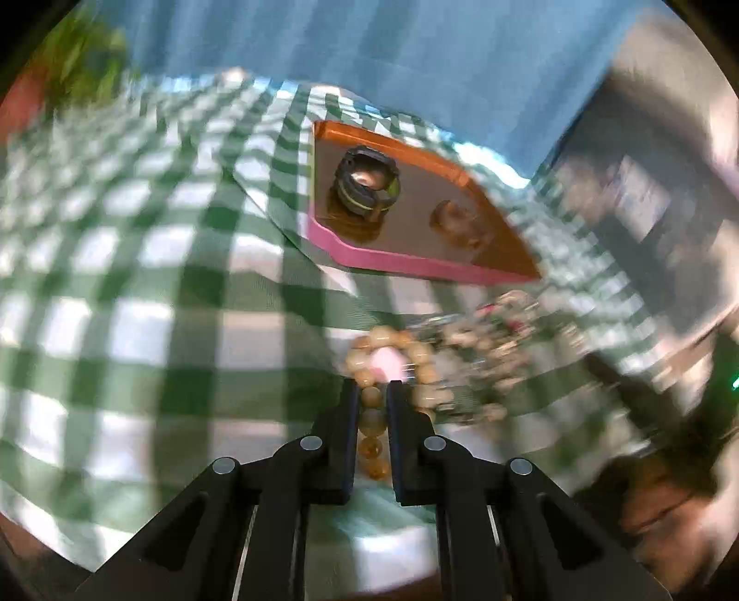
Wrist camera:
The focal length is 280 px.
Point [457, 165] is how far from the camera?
Close to 38.1 cm.
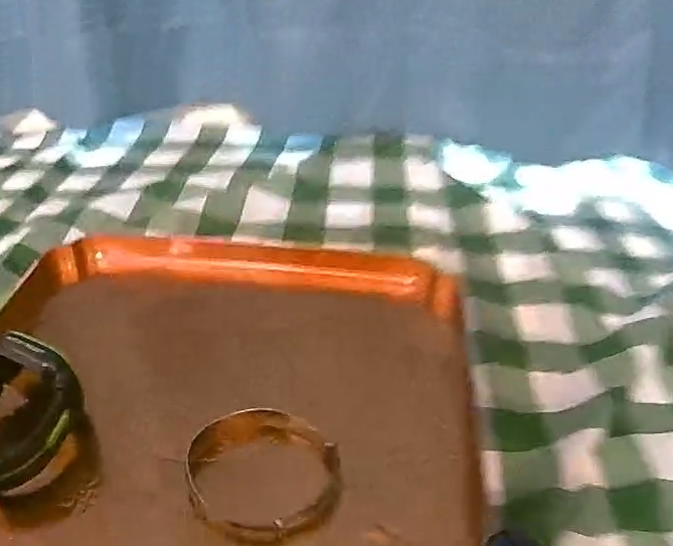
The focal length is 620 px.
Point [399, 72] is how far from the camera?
Close to 47.7 cm.
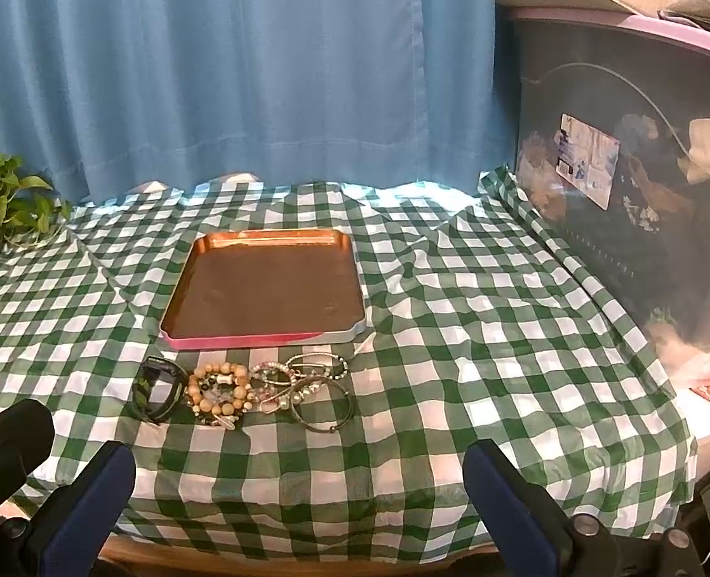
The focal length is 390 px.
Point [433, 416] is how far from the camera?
Close to 35.8 cm.
